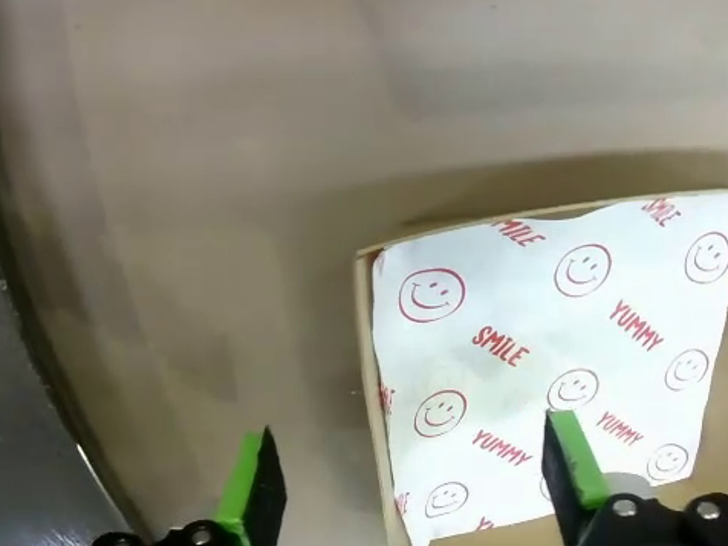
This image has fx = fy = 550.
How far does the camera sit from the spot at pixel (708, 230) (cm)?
Approximately 14.8 centimeters.
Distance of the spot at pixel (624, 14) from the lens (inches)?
It's about 4.8 inches away.
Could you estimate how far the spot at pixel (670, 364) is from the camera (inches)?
I'd say 6.7 inches.
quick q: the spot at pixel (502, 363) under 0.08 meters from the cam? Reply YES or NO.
NO
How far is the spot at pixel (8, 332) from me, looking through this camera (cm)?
That's 14.9 centimeters.
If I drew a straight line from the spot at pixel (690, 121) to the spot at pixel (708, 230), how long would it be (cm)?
approx 3.6 centimeters
